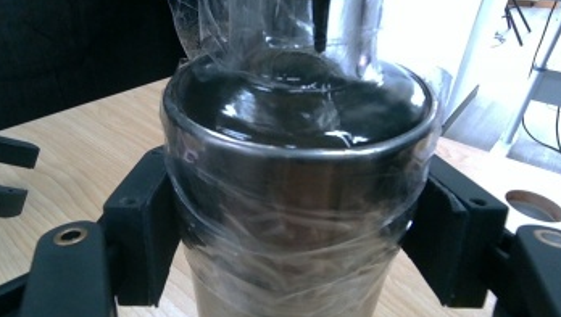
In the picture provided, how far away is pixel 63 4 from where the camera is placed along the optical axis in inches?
41.32

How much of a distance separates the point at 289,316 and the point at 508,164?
1.456 ft

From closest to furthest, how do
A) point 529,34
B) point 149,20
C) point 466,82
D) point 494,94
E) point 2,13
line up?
point 2,13
point 149,20
point 466,82
point 494,94
point 529,34

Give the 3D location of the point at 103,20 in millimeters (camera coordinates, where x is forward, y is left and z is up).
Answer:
(1170, 621, 488)

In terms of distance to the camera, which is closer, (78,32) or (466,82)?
(78,32)

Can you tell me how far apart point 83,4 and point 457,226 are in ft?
4.399

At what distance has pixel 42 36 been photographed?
1036 mm

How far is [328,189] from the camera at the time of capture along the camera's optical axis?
2.46 inches

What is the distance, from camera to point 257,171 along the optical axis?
0.199 ft

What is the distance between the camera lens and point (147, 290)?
74mm

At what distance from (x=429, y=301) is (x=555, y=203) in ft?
0.688

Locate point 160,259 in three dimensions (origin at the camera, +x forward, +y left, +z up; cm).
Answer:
(7.8, 2.7, -2.3)

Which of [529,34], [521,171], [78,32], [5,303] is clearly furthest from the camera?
[529,34]

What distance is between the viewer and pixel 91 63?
1.194 metres

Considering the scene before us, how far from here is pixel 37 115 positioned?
111.5 cm

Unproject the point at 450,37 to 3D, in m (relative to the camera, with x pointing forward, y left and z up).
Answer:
(1.594, -0.756, 0.541)

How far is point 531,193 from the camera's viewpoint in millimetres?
389

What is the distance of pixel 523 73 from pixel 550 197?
2.854m

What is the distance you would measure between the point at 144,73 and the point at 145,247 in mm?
1466

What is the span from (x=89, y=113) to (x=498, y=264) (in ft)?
1.723

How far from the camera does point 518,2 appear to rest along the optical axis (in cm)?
383.9

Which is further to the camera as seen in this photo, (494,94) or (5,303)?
(494,94)

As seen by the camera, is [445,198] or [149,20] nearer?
[445,198]
